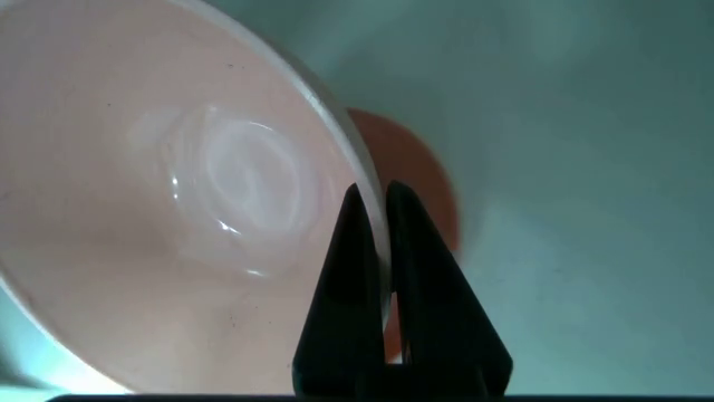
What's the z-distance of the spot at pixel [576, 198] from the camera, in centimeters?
15.9
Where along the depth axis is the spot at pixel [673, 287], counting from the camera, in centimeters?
13.7
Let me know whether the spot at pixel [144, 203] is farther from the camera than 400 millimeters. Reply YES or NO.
NO
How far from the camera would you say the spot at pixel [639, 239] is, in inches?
5.7
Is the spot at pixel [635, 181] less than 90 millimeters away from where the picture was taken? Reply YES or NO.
NO
